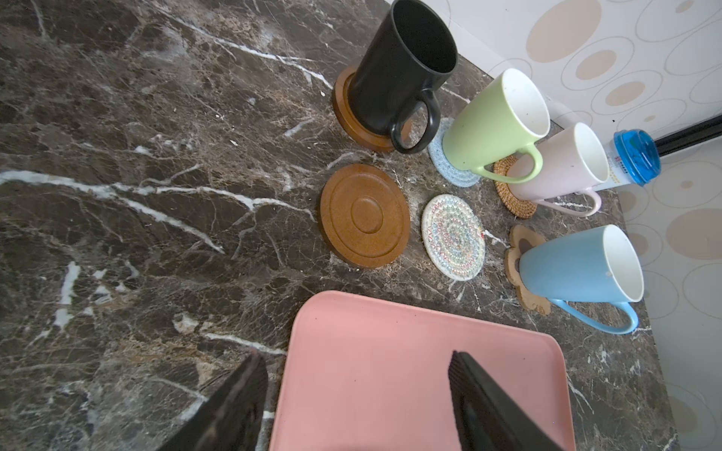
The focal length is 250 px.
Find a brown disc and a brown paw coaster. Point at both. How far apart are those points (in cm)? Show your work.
Brown disc: at (364, 223), depth ≈ 27.2 cm
Brown paw coaster: at (525, 238), depth ≈ 39.6 cm
Offset across the image ≈ 25.6 cm
Depth offset = 39.6 - 27.2 = 12.4 cm
Straight-line distance = sqrt(offset across the image^2 + depth offset^2) = sqrt(25.6^2 + 12.4^2) = 28.4 cm
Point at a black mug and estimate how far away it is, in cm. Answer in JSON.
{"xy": [407, 64], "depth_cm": 22.7}
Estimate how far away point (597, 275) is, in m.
0.279
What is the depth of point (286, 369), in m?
0.202
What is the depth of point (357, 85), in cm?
27.8
